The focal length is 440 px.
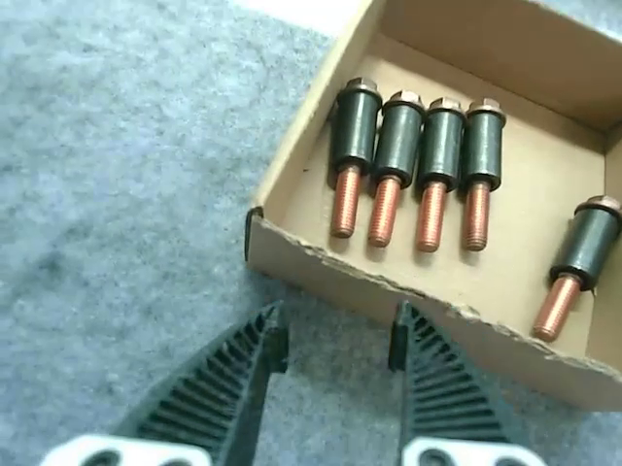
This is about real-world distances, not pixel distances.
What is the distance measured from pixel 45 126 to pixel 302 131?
4.40 inches

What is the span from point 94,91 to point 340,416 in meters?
0.165

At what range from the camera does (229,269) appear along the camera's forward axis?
0.168 meters

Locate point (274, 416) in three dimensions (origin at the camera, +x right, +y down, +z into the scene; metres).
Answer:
(-0.017, 0.063, 0.152)

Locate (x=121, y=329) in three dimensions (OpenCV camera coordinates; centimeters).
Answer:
(-6.9, 3.3, 15.3)

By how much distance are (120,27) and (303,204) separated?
0.120 meters

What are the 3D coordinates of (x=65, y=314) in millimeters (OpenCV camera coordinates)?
(-88, 28, 151)

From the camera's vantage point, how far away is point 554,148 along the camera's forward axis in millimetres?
227

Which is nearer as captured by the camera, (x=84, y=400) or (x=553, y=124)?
(x=84, y=400)

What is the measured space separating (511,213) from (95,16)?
0.213m

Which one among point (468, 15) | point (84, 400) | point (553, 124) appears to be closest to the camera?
point (84, 400)

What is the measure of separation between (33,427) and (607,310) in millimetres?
218

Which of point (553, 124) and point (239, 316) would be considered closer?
point (239, 316)

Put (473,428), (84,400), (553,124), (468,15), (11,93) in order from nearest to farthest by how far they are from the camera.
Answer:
(473,428) → (84,400) → (11,93) → (468,15) → (553,124)

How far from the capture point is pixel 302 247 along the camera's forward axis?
0.128 m

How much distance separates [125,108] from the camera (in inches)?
7.35

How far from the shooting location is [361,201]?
0.190 metres

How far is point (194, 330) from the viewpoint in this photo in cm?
15.7

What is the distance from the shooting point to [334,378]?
0.529 feet

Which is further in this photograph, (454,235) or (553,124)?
(553,124)

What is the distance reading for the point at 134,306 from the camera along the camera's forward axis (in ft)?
0.513

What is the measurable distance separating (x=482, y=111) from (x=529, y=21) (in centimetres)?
4.7

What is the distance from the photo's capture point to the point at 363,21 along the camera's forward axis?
6.91 inches
